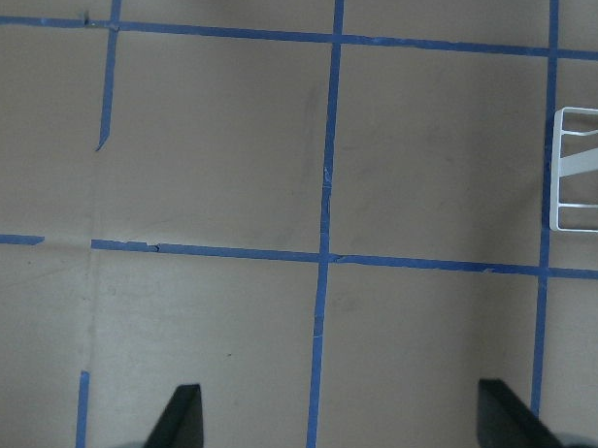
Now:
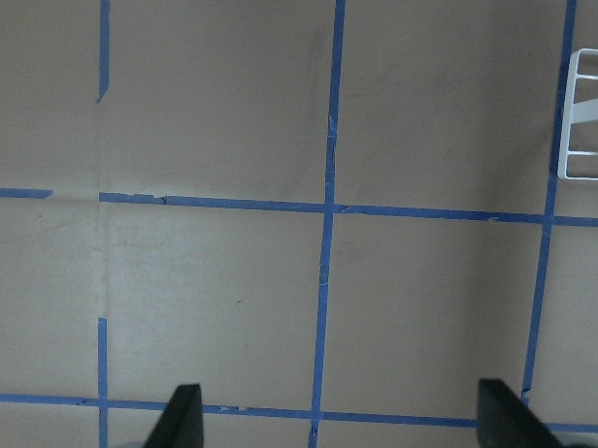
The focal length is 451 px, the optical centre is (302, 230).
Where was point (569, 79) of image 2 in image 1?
[555, 134]
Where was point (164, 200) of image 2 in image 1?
[157, 248]
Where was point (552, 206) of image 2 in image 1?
[547, 257]
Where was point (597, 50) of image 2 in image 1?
[579, 109]
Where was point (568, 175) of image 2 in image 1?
[560, 226]
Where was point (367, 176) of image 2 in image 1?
[361, 225]
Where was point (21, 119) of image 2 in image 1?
[19, 166]
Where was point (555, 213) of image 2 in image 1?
[550, 265]
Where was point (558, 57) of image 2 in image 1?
[543, 115]
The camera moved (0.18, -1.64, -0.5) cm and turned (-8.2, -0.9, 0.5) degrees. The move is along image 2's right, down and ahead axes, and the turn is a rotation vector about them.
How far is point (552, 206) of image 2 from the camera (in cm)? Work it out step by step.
In image 1: (547, 257)
Lens distortion: small
Corrected for the turn = (547, 257) rotated by (8.2, 0.9, -0.5) degrees = (557, 190)
Parallax in y = 190 - 206 = -16 px
Pixels from centre = 190 - 230 = -40 px
Depth = (focal length * move down - pixels from centre * move ahead) / parallax = (451 * (-1.64) - (-40) * (-0.5)) / (-16) = (-739.64 - 20) / (-16) = -759.64 / (-16) = 47.5 cm
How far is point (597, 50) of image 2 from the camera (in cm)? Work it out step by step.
In image 1: (579, 109)
Lens distortion: small
Corrected for the turn = (579, 109) rotated by (8.2, 0.9, -0.5) degrees = (602, 32)
Parallax in y = 32 - 50 = -18 px
Pixels from centre = 32 - 230 = -198 px
Depth = (focal length * move down - pixels from centre * move ahead) / parallax = (451 * (-1.64) - (-198) * (-0.5)) / (-18) = (-739.64 - 99) / (-18) = -838.64 / (-18) = 46.6 cm
